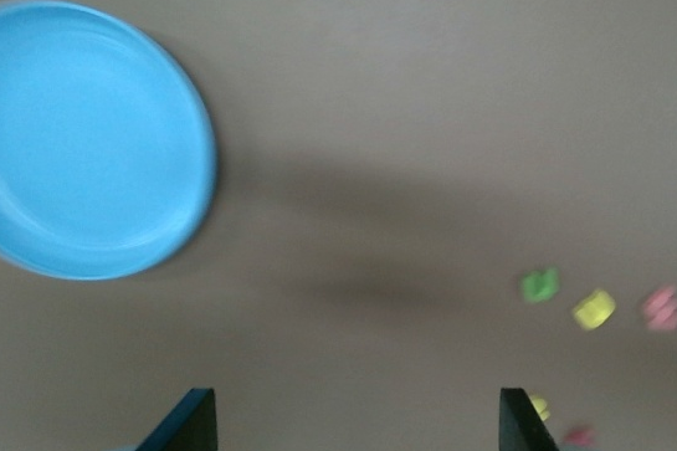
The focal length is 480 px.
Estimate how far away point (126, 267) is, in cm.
36.5
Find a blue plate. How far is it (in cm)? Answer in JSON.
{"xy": [102, 157], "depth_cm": 36.2}
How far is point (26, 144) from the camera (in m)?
0.357
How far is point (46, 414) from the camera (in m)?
0.415
